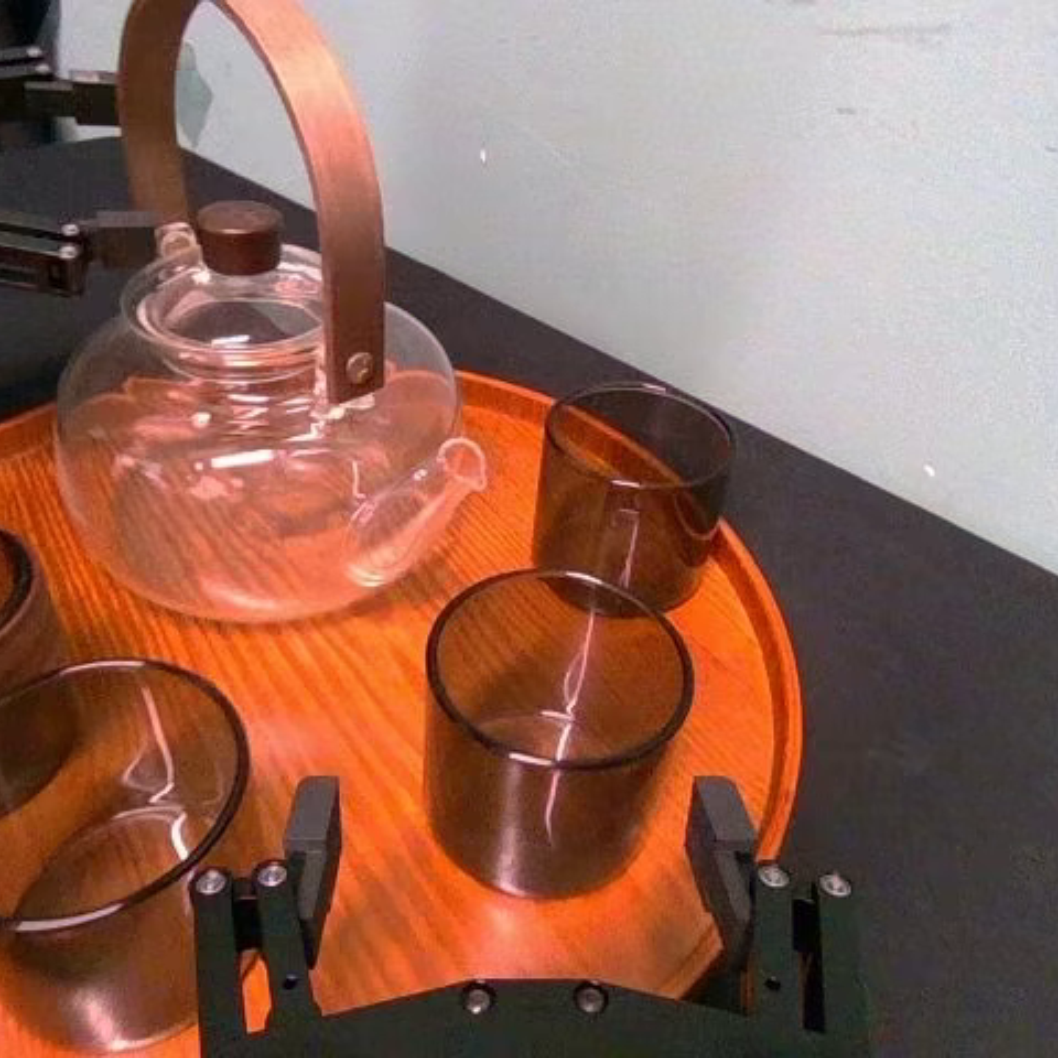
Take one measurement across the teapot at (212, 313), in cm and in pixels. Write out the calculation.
True size ≈ 18.4 cm
Edges: (121, 63), (322, 611)
Apparent size = sqrt((322 - 121)^2 + (611 - 63)^2) = 584 px
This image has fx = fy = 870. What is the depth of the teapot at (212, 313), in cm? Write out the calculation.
Distance from the camera = focal length * true size / apparent size = 870 * 18.4 / 584 = 27.4 cm
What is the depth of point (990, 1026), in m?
0.212
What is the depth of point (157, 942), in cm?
16.9
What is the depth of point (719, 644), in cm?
30.4
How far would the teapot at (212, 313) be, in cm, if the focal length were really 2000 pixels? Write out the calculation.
Distance from the camera = focal length * true size / apparent size = 2000 * 18.4 / 584 = 63.0 cm
